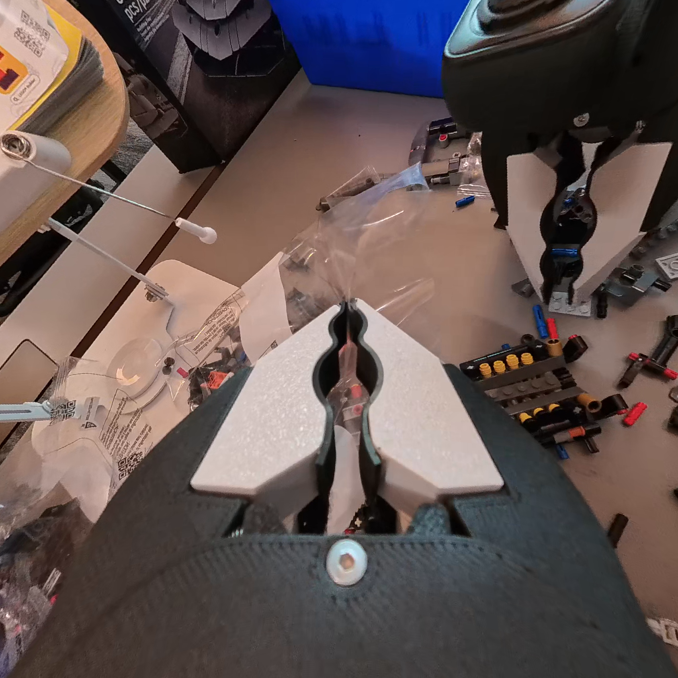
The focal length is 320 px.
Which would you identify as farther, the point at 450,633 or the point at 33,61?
the point at 33,61

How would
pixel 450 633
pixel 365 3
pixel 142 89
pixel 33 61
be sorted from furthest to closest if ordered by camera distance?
pixel 142 89 > pixel 365 3 > pixel 33 61 > pixel 450 633

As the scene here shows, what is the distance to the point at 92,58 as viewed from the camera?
165mm

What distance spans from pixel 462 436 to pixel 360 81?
0.442 meters

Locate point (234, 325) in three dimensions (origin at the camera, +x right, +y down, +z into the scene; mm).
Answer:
(-95, -12, 298)

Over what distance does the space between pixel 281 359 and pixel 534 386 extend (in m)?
0.154

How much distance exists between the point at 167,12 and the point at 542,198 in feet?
1.272

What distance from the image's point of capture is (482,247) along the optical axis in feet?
0.836

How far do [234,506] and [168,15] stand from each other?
1.471 feet

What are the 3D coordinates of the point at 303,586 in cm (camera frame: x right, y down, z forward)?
(-0.5, 3.6, 4.7)

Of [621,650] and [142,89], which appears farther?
[142,89]

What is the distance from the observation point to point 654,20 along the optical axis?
10.9 cm

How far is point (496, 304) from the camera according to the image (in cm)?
23.4

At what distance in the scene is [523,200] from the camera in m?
0.177

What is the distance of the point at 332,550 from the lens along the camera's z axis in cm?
5.1

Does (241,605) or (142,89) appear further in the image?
(142,89)

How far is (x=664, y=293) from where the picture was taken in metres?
0.200

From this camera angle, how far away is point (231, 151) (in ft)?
1.378

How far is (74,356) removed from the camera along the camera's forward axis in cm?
36.3

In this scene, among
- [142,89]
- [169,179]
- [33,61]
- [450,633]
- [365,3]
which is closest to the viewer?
[450,633]

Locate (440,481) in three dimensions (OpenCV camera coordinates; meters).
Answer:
(0.020, 0.028, 0.064)

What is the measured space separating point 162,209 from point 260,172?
0.140 m

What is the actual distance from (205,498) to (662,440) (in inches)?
9.21
